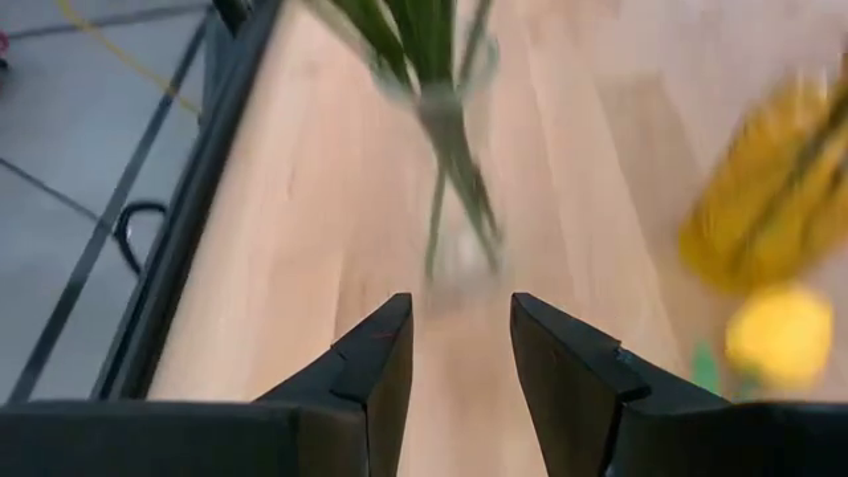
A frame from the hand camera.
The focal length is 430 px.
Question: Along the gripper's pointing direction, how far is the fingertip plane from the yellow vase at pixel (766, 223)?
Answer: Still 9cm.

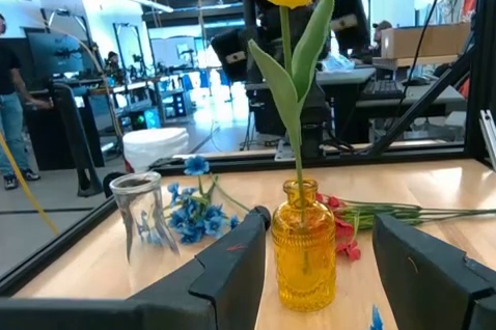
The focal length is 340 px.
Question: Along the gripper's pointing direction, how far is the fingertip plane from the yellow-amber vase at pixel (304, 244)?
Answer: Still 17cm.

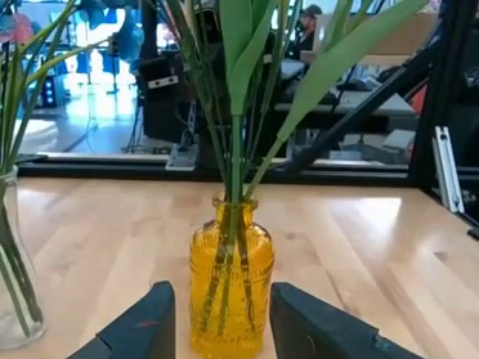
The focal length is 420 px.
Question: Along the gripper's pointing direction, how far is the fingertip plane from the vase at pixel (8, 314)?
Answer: Still 20cm.

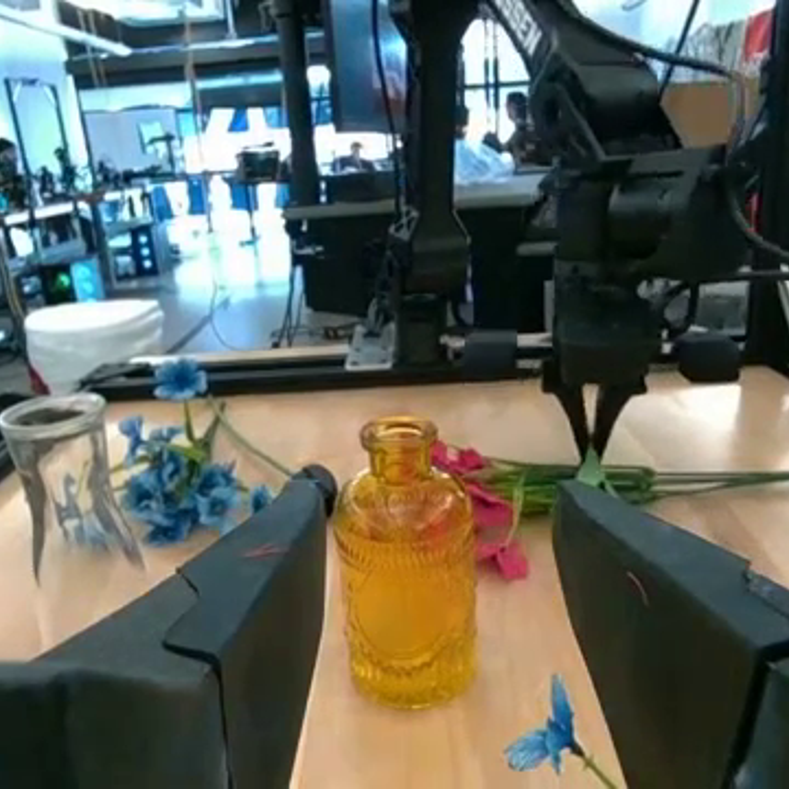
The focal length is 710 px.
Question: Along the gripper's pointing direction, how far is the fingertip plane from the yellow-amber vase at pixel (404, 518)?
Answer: Still 18cm.

